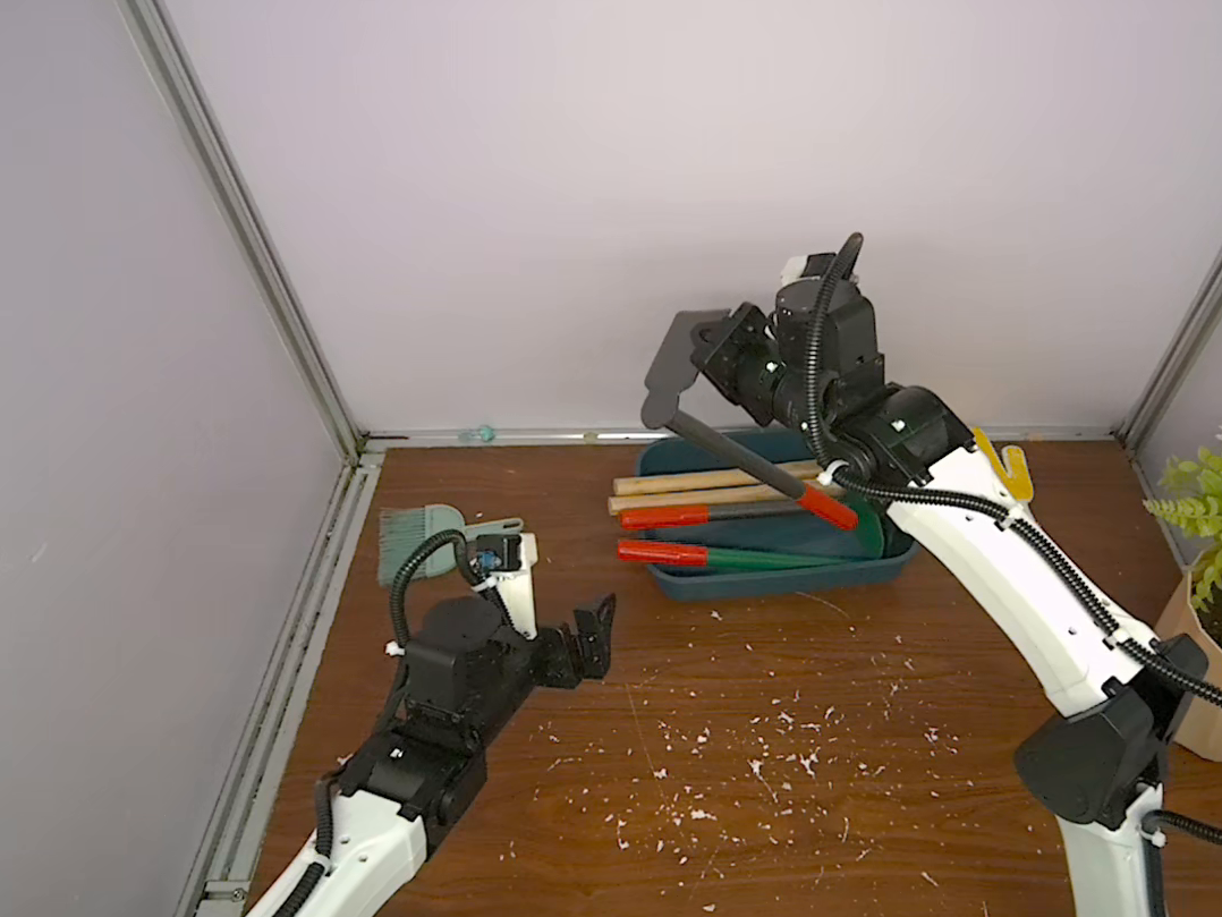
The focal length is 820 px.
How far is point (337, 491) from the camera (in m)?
1.249
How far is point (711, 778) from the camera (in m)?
0.899
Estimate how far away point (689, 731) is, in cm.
94.0
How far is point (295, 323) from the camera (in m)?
1.080
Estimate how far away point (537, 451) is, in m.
1.237
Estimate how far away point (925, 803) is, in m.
0.885
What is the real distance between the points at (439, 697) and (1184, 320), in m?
1.055
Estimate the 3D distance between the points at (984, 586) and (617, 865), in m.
0.520
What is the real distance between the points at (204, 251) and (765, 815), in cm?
92.8
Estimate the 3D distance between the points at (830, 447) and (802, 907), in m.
0.507
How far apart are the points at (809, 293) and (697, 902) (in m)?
0.606
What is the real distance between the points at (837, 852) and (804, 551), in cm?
37.8
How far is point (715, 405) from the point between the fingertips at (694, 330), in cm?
8.5
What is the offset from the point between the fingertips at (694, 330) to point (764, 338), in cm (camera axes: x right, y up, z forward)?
5.7, -2.5, -8.6
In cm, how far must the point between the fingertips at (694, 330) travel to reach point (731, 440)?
12.4
